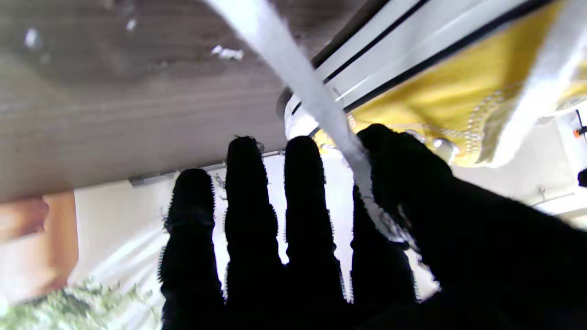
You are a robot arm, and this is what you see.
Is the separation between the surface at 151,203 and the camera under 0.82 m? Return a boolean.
true

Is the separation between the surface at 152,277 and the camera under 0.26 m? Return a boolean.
false

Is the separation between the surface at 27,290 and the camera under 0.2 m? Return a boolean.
false

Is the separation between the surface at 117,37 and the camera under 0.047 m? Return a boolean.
false

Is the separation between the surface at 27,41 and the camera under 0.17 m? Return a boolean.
true

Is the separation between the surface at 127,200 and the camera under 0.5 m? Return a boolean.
true

